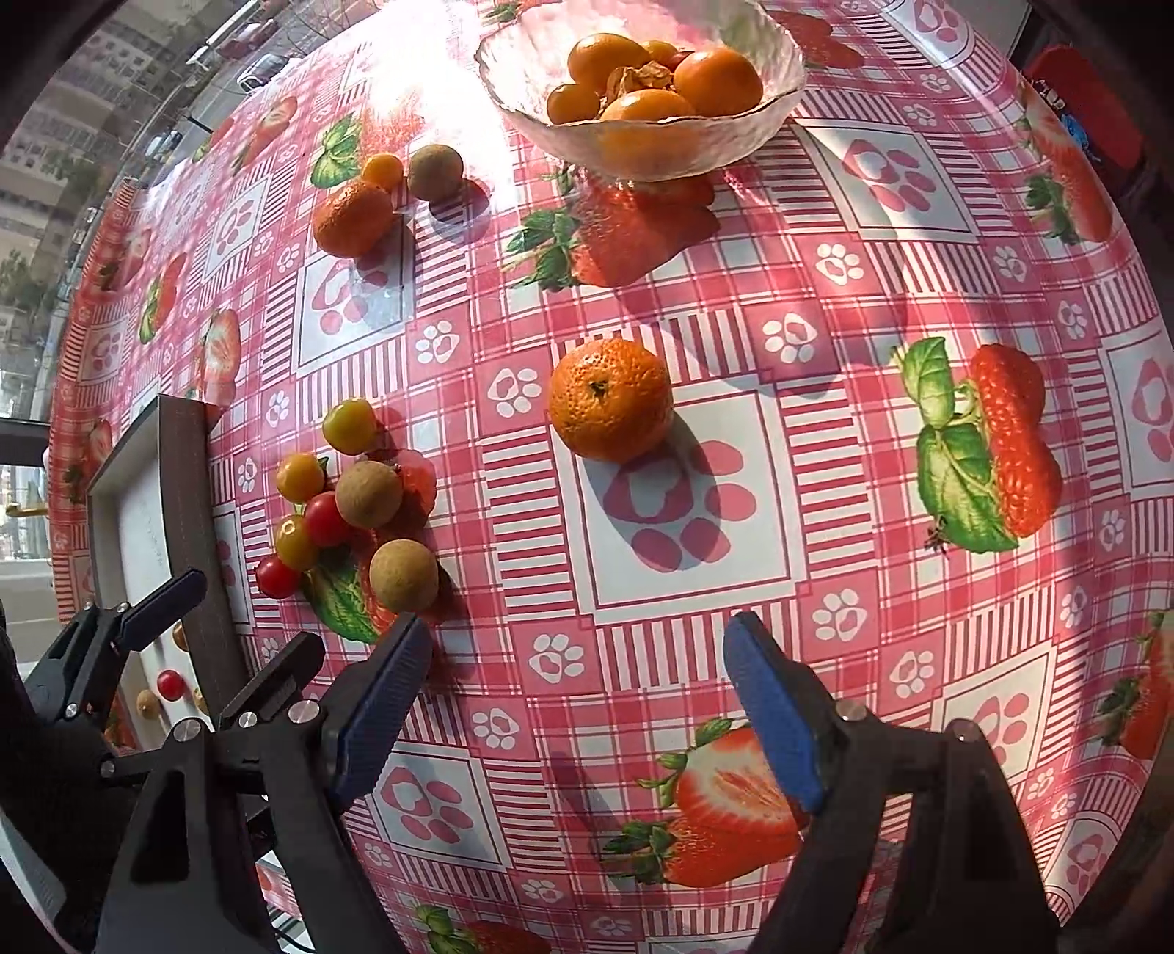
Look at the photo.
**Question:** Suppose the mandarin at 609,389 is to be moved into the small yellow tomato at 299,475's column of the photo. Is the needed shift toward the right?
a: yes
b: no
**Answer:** b

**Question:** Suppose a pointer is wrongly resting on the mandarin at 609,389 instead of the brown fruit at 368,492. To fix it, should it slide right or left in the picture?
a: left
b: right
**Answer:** a

